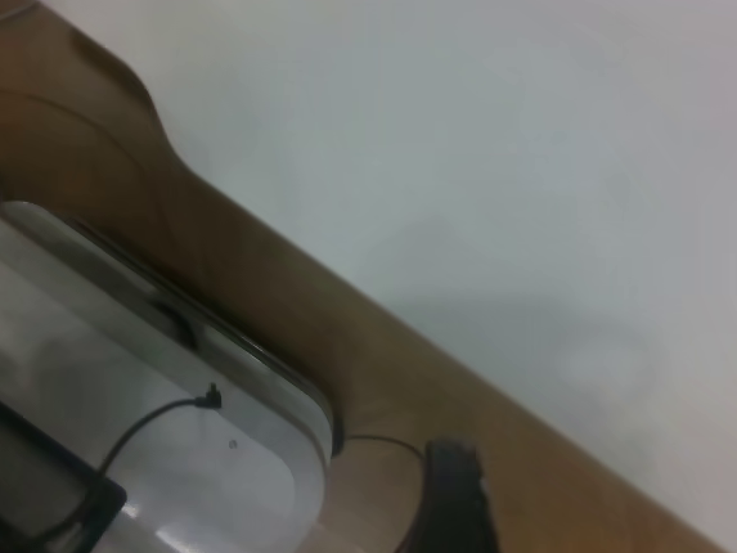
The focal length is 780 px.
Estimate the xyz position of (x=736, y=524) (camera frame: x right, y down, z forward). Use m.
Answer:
(0.189, 0.128, 0.412)

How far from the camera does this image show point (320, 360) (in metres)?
1.373

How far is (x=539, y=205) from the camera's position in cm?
40.8

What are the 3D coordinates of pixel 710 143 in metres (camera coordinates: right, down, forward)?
(0.172, -0.067, 0.403)

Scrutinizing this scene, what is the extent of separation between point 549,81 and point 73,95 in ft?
3.847

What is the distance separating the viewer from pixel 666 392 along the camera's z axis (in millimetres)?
411

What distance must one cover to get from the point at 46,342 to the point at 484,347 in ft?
1.584

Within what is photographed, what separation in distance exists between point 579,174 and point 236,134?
0.179 metres

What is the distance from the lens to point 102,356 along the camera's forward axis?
2.399 ft

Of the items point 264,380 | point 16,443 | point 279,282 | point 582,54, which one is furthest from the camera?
point 279,282

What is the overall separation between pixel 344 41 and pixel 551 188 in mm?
131

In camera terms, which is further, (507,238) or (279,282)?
(279,282)

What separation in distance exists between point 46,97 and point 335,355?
685 mm

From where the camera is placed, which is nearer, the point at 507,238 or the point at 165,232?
the point at 507,238

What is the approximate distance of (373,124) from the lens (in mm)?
408

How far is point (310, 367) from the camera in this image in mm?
1374

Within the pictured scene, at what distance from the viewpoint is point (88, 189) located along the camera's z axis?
4.554ft

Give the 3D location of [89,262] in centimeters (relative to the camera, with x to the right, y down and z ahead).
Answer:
(-32.8, -1.6, 91.3)

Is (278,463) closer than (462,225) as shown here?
No

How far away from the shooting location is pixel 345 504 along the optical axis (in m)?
1.305

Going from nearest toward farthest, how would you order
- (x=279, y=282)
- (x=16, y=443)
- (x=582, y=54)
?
(x=582, y=54), (x=16, y=443), (x=279, y=282)

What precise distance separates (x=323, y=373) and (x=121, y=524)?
66.1cm

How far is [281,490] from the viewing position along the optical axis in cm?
73.0
